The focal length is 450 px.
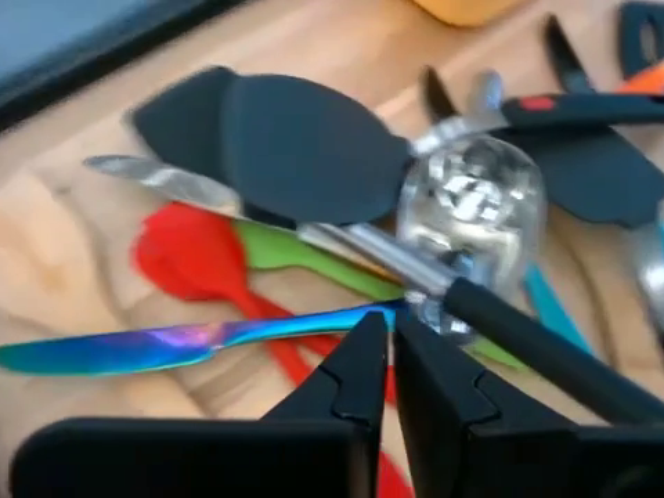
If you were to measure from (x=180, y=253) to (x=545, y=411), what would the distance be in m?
0.221

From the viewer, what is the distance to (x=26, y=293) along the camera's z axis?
249 mm

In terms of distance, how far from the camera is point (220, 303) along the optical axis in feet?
0.814

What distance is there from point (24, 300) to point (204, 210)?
108mm

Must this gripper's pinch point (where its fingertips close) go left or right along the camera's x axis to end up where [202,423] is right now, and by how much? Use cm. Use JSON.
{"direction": "left", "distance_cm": 2.3}

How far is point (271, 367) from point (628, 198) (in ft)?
0.689

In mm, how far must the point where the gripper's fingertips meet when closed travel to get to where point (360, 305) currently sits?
137

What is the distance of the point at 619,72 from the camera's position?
0.318m

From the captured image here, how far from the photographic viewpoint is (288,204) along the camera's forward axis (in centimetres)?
22.5

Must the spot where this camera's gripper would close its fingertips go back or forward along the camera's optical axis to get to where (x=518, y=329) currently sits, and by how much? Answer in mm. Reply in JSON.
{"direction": "forward", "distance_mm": 70}

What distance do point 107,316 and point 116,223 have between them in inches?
2.33

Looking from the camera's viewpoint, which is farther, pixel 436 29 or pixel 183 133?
pixel 436 29

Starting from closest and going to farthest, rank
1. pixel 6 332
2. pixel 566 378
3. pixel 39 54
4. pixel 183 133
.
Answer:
pixel 566 378, pixel 6 332, pixel 183 133, pixel 39 54

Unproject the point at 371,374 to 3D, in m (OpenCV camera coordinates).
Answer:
(0.006, 0.020, 0.071)

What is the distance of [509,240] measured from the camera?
0.222m

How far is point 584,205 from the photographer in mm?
236

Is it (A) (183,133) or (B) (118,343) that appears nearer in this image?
(B) (118,343)

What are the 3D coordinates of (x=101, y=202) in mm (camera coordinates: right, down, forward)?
(-141, -28, 277)

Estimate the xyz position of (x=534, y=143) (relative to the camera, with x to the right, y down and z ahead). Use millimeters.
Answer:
(122, -64, 266)

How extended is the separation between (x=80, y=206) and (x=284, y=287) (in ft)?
0.452

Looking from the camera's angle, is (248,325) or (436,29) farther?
(436,29)

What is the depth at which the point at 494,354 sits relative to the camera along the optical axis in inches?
8.96

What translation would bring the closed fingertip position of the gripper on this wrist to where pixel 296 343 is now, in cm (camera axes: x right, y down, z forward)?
(-3.1, 2.9, 12.4)

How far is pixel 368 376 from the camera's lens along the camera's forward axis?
71 mm

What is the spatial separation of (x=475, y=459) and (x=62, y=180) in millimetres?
304

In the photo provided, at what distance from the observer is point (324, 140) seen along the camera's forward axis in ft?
0.867

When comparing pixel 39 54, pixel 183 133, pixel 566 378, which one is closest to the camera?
pixel 566 378
